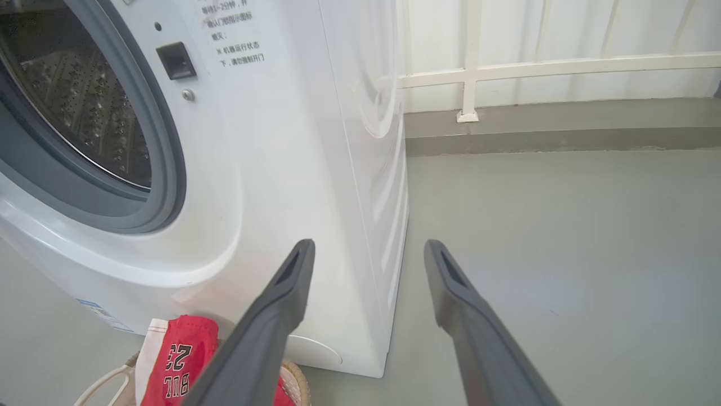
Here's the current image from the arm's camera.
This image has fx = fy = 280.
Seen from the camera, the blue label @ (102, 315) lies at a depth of 49.5 cm.
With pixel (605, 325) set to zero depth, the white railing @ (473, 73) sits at 37.9 cm.
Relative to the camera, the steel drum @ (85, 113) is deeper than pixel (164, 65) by 25.1 cm.
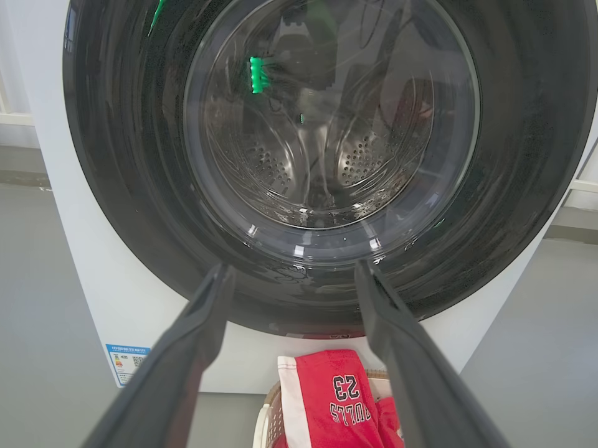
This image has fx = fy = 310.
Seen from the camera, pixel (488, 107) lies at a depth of 26.9 cm.
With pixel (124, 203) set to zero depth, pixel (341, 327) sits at 8.8 cm.
